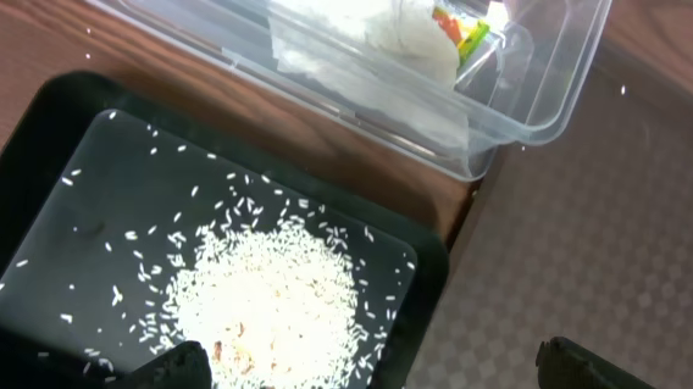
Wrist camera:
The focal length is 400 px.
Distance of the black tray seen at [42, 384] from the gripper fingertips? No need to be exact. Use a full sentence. The distance from the fingertips to the black tray seen at [42, 384] is 26 cm.
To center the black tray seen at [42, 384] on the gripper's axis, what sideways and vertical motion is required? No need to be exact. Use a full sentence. In the end effector's frame, pointing the fingers straight at the black tray seen at [42, 384] calls for a shift of 20 cm left and 13 cm down.
